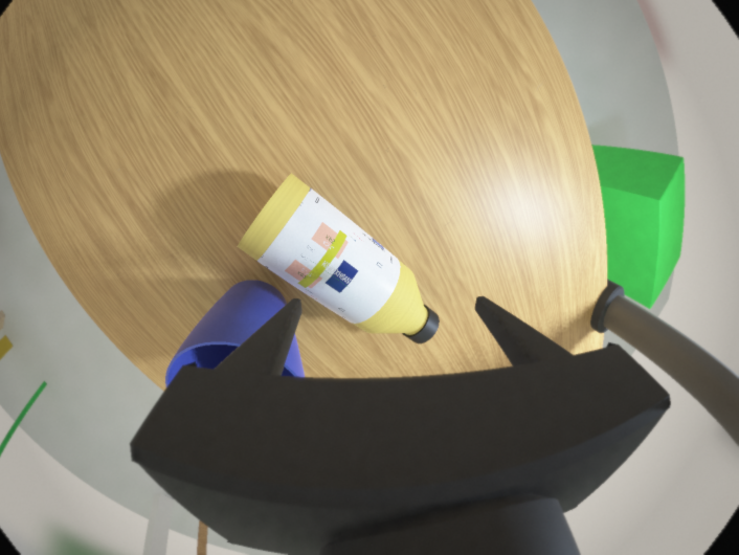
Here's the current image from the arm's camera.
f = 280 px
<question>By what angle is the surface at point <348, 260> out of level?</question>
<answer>22 deg</answer>
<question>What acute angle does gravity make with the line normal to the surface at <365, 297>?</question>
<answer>3 deg</answer>
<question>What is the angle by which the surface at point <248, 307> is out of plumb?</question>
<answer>6 deg</answer>
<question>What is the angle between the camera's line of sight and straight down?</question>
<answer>27 deg</answer>
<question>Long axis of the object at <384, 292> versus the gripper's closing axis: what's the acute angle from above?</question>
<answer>41 deg</answer>
